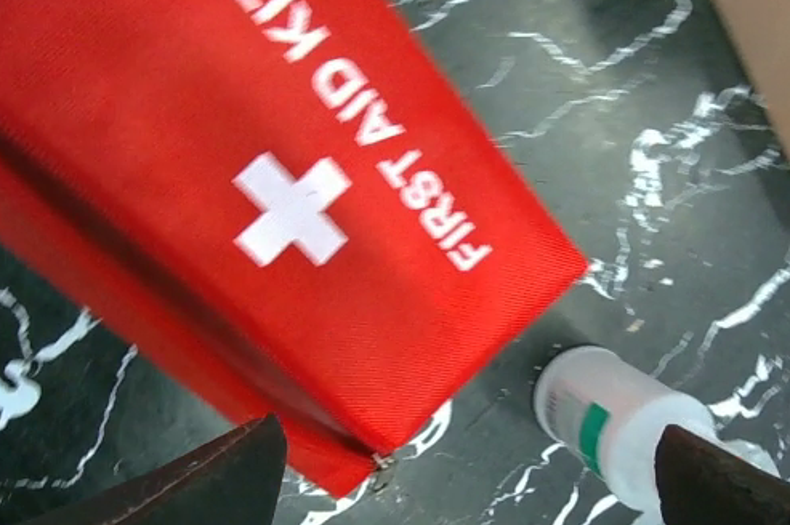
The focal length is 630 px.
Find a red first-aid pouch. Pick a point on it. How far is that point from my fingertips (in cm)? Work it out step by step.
Where the fingertips would meet: at (465, 425), depth ≈ 14.9 cm
Red first-aid pouch: at (223, 148), depth ≈ 17.6 cm
Ahead = object depth − fingertip depth = 17.6 − 14.9 = 2.7 cm
Right of the fingertips ≈ -6.8 cm
Down from the fingertips ≈ -7.4 cm
Total distance = √(ahead² + right² + down²) = √(2.7² + (-6.8)² + (-7.4)²) = 10.4 cm
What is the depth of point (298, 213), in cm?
18.9
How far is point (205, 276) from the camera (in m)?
0.185
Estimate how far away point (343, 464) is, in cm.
23.6
